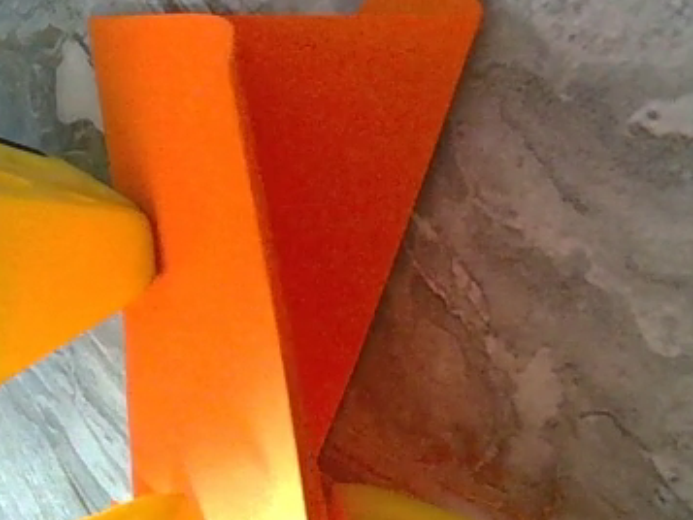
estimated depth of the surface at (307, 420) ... 118 mm
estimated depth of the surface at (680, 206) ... 75 mm
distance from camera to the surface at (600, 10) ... 75 mm
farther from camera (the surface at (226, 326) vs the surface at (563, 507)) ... The surface at (226, 326)
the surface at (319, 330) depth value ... 109 mm
